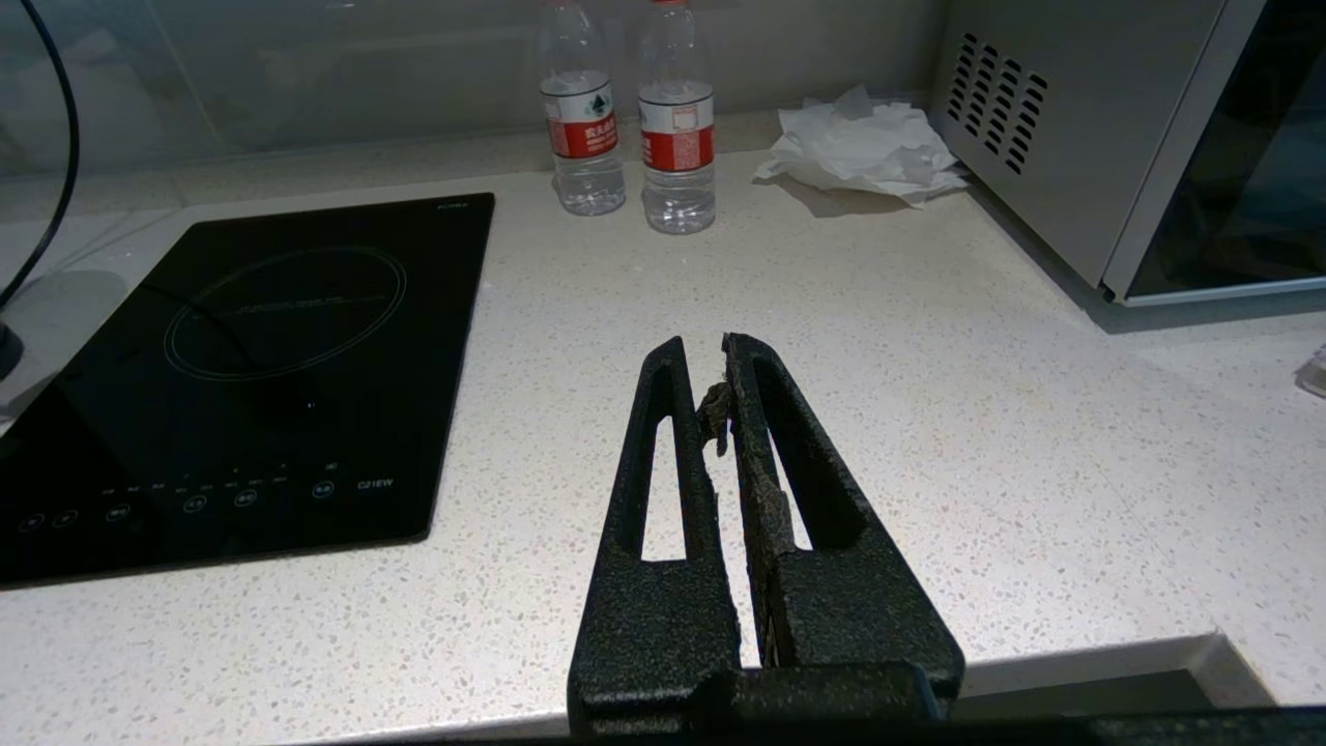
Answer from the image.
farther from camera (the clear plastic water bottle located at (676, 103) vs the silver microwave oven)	the clear plastic water bottle
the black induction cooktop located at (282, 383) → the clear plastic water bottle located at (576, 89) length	35.0 cm
